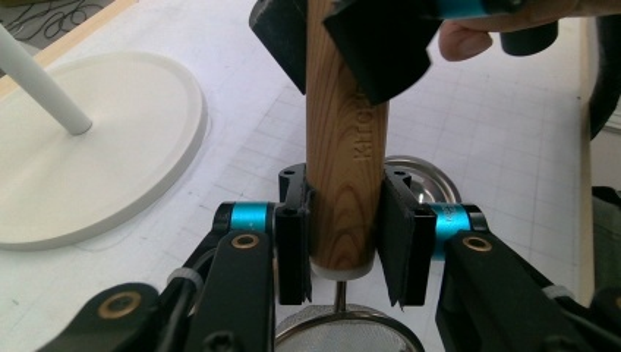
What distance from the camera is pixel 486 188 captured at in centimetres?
22.4

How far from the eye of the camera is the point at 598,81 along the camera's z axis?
274 mm

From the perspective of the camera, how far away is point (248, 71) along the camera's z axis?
314 mm

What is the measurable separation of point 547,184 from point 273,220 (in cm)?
23.1

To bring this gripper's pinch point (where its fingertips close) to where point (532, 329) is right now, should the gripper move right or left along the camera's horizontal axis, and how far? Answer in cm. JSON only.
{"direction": "right", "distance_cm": 2.3}

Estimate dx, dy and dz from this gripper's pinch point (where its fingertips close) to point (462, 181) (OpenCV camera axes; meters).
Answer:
(0.100, -0.004, 0.115)

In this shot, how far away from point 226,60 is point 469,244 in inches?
12.42

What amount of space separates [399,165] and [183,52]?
0.859 feet

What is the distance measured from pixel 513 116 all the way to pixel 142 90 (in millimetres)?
324

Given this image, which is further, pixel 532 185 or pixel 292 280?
pixel 532 185

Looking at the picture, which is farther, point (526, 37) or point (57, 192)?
point (57, 192)

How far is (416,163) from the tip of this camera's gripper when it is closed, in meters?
0.125

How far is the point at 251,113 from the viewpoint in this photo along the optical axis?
280mm

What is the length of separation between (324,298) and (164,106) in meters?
0.210

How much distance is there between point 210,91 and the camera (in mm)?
300

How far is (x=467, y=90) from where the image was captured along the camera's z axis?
11.07 inches

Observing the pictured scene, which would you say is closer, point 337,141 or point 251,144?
point 337,141

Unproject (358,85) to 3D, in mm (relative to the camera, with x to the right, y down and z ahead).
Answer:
(12, -23, 81)

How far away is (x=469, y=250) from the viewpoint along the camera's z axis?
0.209ft

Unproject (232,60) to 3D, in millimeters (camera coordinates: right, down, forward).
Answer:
(-81, -118, 325)

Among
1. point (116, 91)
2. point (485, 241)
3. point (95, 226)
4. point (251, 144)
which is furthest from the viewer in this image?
point (116, 91)

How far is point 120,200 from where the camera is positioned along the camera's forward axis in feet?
0.737

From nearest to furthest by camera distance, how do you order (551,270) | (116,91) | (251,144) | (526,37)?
(526,37)
(551,270)
(251,144)
(116,91)

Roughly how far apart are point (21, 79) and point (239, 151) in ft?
0.508

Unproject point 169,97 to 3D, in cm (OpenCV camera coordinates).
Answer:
(-12.6, -7.0, 28.3)

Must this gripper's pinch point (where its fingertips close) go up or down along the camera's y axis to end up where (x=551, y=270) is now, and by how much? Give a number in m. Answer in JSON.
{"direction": "down", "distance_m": 0.050}

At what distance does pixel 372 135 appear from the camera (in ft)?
0.265
